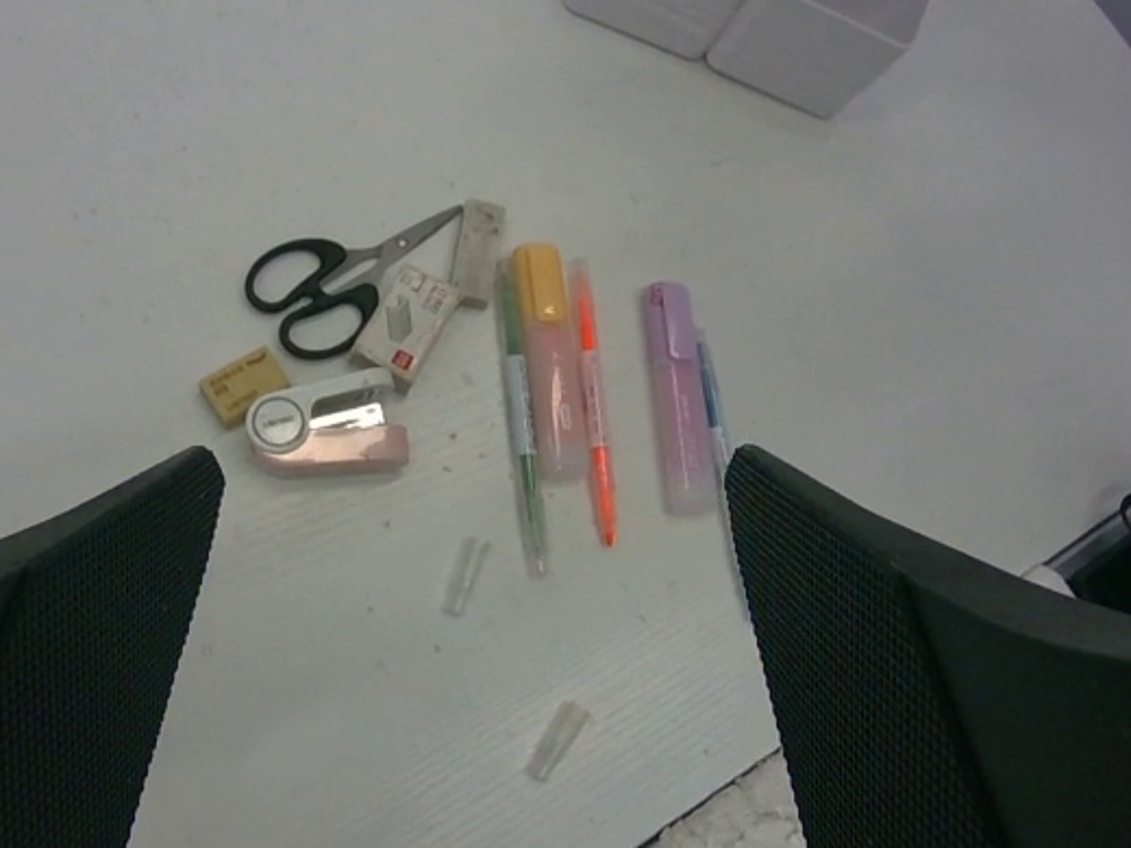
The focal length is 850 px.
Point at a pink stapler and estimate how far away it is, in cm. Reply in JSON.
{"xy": [309, 429], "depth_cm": 34.8}
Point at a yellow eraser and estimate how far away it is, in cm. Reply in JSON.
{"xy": [231, 390], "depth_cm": 35.7}
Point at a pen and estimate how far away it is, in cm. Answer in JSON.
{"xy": [594, 396], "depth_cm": 40.7}
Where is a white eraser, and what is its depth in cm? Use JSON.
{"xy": [483, 218], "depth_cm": 42.1}
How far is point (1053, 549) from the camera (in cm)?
45.1
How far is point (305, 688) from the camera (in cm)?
33.5
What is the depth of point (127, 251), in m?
0.380
